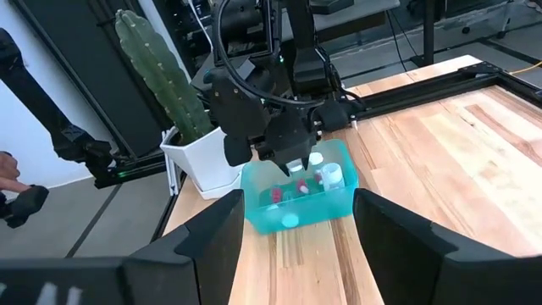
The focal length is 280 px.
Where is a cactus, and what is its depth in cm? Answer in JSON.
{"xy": [144, 45], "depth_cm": 42.8}
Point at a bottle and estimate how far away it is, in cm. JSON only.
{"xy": [332, 172], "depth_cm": 42.0}
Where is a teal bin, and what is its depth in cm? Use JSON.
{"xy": [309, 208], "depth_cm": 40.7}
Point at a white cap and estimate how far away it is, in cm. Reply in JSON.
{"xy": [313, 162], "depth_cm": 46.2}
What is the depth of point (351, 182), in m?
0.401
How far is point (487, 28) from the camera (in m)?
2.728
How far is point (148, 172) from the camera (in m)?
0.721
